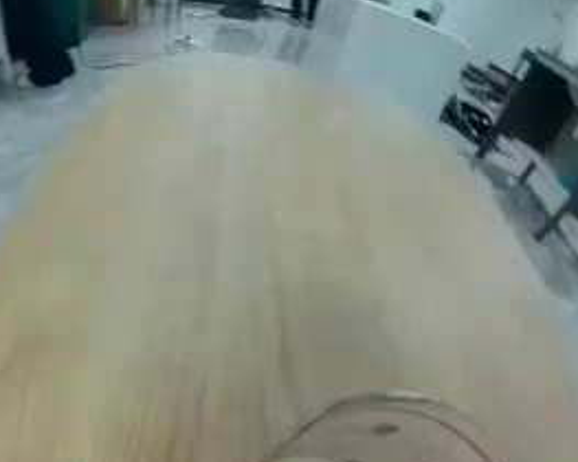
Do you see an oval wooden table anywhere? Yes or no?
Yes.
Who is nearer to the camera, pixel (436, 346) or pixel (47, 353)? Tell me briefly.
pixel (47, 353)
